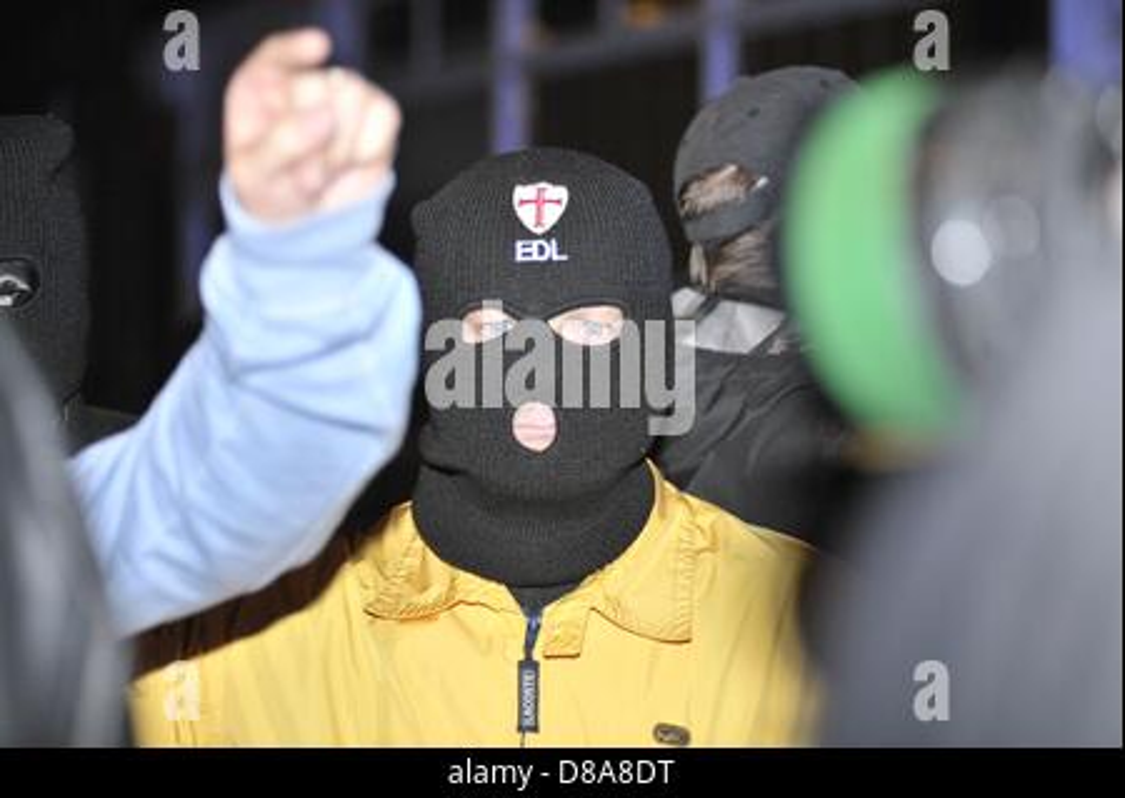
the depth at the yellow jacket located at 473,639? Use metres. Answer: 1.71 meters
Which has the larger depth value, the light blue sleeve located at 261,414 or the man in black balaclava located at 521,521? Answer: the man in black balaclava
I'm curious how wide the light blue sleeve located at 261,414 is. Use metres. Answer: 0.12 meters
